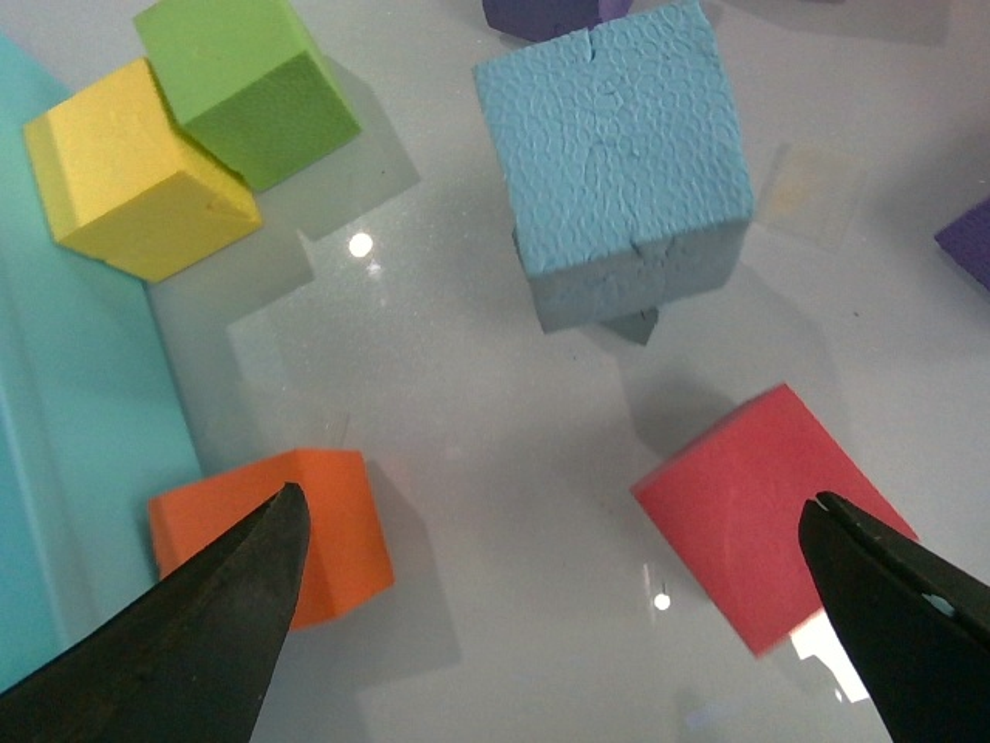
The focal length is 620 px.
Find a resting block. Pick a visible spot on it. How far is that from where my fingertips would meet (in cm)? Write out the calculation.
Where the fingertips would meet: pixel (547, 510), depth ≈ 10.2 cm
Resting block: pixel (727, 499), depth ≈ 18.4 cm
Forward = object depth − fingertip depth = 18.4 − 10.2 = 8.2 cm
Right of the fingertips ≈ 6.1 cm
Down from the fingertips ≈ 1.4 cm
Total distance = √(forward² + right² + down²) = √(8.2² + 6.1² + 1.4²) = 10.3 cm
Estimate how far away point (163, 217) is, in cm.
25.6
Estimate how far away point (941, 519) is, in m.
0.228
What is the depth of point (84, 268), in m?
0.252
